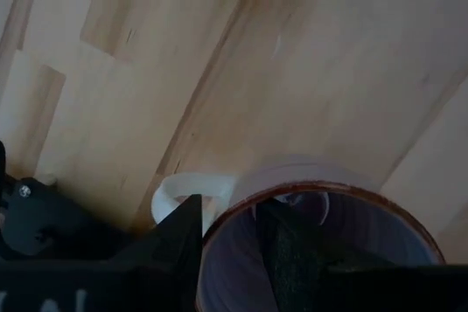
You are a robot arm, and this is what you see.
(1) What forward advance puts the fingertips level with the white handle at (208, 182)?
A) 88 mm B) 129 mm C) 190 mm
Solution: A)
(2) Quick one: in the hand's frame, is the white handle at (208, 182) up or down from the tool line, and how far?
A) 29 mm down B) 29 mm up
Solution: A)
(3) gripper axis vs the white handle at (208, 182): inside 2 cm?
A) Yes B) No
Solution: B)
